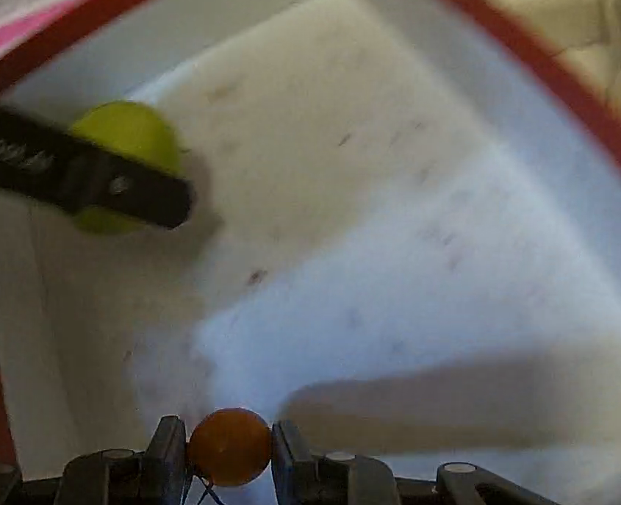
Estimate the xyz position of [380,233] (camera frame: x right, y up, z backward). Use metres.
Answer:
(0.028, 0.008, -0.217)

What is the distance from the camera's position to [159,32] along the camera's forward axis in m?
0.270

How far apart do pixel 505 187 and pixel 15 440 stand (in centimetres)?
20.6

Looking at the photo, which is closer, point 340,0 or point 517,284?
point 517,284

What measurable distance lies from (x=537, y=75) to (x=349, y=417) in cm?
13.6

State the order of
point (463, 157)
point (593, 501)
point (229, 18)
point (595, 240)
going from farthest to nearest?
point (229, 18) > point (463, 157) > point (595, 240) > point (593, 501)

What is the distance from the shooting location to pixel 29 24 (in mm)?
354

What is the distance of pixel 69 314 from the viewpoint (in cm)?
22.4

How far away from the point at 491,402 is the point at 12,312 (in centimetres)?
18.3

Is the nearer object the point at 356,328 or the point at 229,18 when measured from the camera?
the point at 356,328

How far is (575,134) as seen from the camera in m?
0.170

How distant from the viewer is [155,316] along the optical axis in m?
0.217

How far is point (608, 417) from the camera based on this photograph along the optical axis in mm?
166

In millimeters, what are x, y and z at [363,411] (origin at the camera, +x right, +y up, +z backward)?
(19, -55, -185)

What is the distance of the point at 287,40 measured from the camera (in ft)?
0.918

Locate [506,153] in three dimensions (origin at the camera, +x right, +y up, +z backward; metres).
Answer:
(0.085, 0.043, -0.222)

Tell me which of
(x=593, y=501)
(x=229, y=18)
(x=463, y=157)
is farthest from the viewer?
(x=229, y=18)

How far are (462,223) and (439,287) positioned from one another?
0.029 m

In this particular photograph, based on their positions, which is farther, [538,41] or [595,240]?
[595,240]

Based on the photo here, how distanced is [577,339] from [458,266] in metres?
0.053

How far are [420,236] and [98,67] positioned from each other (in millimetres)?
188

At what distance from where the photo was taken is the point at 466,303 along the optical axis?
197mm

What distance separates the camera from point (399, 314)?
0.200 meters
